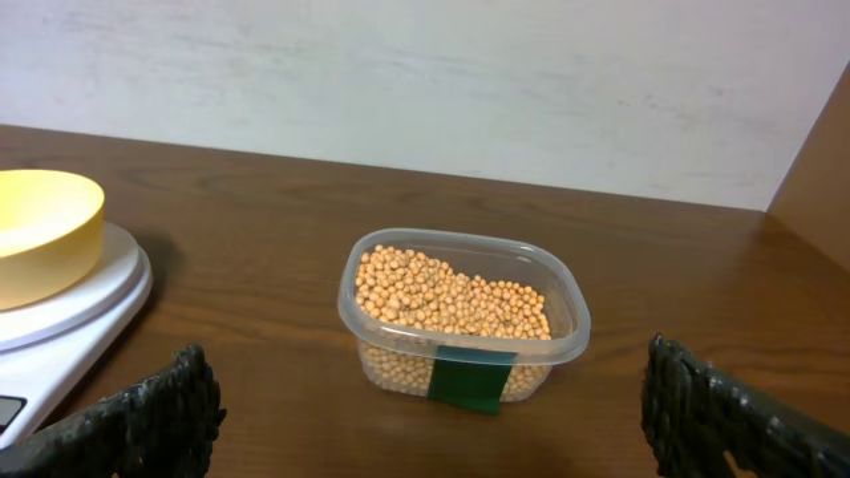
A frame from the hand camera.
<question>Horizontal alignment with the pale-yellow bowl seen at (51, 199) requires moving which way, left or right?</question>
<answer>Left.</answer>
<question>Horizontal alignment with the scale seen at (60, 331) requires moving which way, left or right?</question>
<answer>Left.</answer>
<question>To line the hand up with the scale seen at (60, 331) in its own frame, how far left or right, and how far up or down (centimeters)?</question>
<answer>Left 22.7 cm; down 9.4 cm.</answer>
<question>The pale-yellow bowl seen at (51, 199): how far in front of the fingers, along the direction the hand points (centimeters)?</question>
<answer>22.3 cm.</answer>
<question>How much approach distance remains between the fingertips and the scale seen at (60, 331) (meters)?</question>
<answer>0.145 m.</answer>
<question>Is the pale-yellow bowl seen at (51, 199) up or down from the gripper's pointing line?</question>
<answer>Down.</answer>
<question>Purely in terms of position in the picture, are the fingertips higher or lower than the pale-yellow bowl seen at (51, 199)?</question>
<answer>Lower.</answer>
